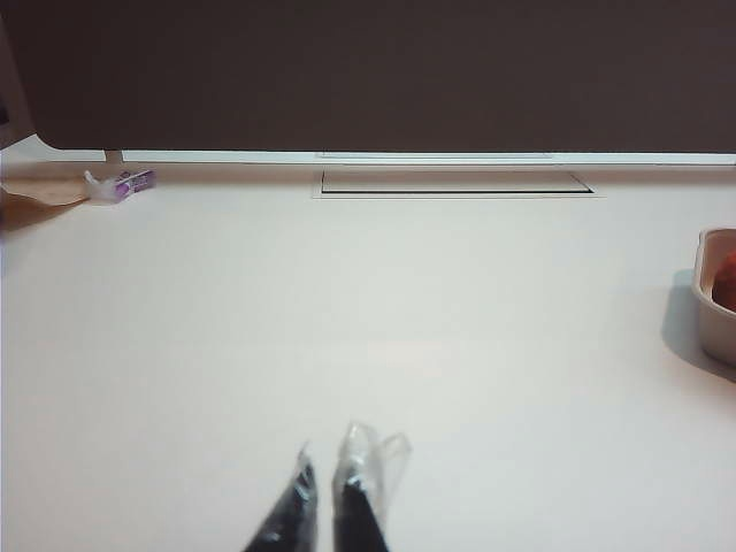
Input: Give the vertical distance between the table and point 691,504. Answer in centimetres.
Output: Its height is 0.0 cm.
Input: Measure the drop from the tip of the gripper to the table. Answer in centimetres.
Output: I'd estimate 15.8 cm.
